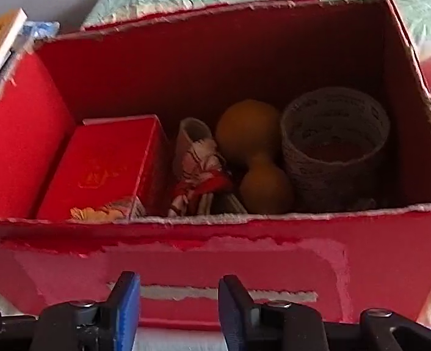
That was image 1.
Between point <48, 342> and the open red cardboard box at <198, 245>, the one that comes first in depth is point <48, 342>.
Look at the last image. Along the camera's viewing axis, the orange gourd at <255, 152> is 12 inches out.
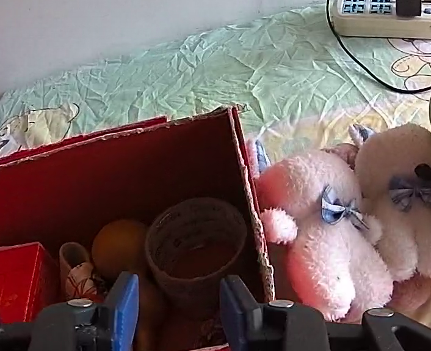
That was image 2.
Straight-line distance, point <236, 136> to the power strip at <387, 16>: 14 inches.
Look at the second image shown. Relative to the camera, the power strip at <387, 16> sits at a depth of 20 inches.
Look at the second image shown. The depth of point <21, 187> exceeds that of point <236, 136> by 2 inches.
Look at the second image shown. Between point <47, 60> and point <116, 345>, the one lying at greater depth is point <47, 60>.
